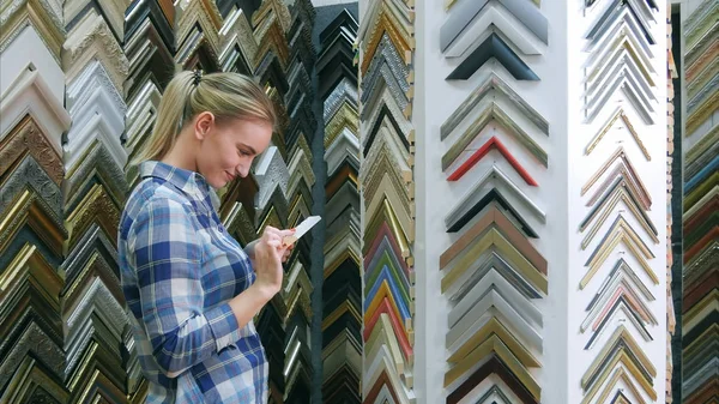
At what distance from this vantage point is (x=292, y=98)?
2.90 m

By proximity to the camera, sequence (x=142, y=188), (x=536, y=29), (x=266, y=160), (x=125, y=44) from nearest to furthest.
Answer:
(x=142, y=188) < (x=536, y=29) < (x=125, y=44) < (x=266, y=160)

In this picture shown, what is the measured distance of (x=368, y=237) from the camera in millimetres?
2379

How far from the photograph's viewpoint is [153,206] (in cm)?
131

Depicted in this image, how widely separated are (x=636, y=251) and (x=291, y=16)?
1.52 meters

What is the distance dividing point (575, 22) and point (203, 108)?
41.4 inches

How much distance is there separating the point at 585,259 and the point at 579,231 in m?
0.08

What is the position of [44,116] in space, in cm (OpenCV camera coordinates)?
(-85, -23, 210)

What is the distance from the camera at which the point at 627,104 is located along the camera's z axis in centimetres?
216

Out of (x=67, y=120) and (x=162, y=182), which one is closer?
(x=162, y=182)

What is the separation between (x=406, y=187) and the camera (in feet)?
7.00

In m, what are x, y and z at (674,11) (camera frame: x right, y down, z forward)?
(1.24, -0.75, 3.07)

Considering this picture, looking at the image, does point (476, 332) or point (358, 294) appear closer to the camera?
point (476, 332)

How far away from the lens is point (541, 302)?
6.62 ft

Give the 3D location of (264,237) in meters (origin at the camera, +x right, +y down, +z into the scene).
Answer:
(-0.18, 0.07, 1.43)

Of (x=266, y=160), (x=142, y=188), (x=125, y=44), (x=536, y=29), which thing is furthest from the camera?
(x=266, y=160)

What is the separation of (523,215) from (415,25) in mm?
580

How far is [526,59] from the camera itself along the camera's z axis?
1.99 m

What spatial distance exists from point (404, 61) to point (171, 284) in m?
1.12

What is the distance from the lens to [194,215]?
4.46 ft

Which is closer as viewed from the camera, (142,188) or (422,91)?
(142,188)

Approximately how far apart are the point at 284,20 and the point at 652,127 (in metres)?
1.37

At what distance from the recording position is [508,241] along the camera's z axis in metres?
2.03
